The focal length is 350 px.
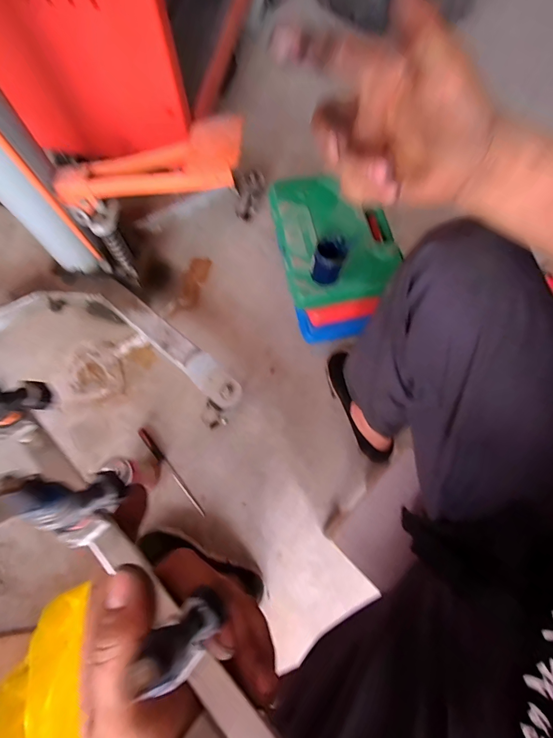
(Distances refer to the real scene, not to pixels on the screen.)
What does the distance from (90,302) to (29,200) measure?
0.664 ft

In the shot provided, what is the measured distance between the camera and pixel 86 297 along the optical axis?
0.724 metres

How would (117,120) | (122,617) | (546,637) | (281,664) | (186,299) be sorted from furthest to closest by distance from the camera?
(186,299), (117,120), (281,664), (546,637), (122,617)

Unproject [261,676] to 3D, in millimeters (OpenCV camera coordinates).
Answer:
(-7, 151, 170)

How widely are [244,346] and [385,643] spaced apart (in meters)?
0.640

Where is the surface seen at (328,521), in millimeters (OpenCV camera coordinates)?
(108, 314, 715)

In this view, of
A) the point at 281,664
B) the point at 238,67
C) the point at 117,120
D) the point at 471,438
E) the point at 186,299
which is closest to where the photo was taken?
the point at 471,438

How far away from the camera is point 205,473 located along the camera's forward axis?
732 millimetres

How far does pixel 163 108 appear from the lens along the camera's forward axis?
656 mm

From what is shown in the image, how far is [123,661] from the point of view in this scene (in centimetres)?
15.0

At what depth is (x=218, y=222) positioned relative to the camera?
89.9cm

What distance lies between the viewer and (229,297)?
88.8 cm

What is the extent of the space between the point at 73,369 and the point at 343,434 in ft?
2.098

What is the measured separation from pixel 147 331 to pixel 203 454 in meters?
0.282

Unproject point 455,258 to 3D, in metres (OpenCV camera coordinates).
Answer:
(0.167, -0.103, 0.324)

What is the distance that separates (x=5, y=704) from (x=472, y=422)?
0.761 meters

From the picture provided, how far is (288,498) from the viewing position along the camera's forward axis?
2.401 ft

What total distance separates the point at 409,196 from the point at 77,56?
2.223ft

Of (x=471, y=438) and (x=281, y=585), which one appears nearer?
(x=471, y=438)

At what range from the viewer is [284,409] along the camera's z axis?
792 millimetres

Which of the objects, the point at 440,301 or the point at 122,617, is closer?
the point at 122,617

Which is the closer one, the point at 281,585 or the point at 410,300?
the point at 410,300

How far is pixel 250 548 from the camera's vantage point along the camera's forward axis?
0.692 m
